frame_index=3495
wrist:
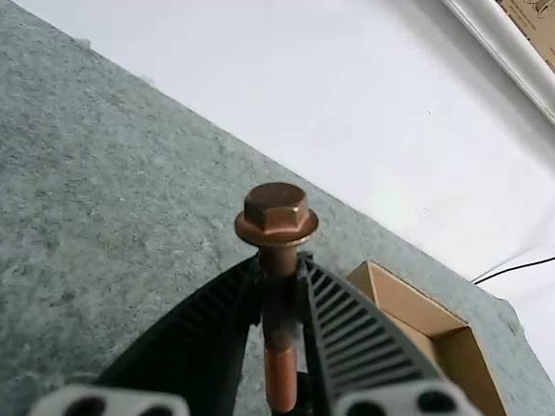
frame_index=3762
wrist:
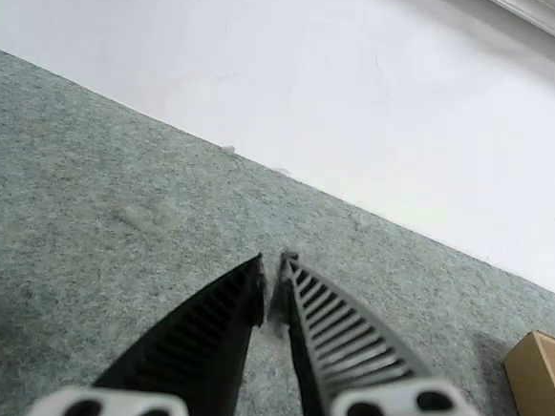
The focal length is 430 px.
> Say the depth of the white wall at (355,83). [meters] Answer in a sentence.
From where the picture was taken, the white wall at (355,83) is about 0.423 m away.
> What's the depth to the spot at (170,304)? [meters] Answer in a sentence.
Looking through the camera, the spot at (170,304) is about 0.270 m away.
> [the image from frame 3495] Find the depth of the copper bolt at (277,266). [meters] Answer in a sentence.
In camera coordinates, the copper bolt at (277,266) has a depth of 0.115 m.
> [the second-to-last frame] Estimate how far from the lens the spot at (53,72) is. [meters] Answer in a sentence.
The spot at (53,72) lies at roughly 0.343 m from the camera.
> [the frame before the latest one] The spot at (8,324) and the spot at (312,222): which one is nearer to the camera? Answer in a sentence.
Of the spot at (312,222) and the spot at (8,324), the one nearer the lens is the spot at (312,222).
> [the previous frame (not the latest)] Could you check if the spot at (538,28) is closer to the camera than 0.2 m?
nope
